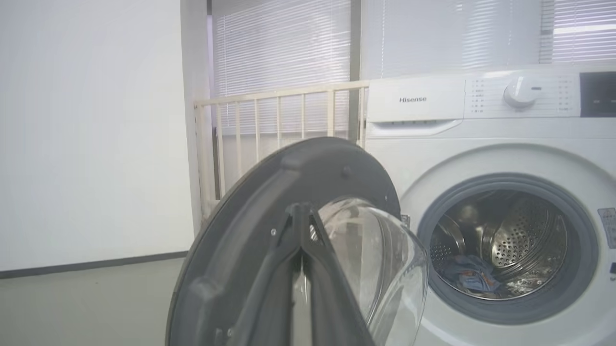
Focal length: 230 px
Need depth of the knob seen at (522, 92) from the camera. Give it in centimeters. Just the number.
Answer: 40.0
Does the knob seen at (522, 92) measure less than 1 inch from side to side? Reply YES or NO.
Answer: NO
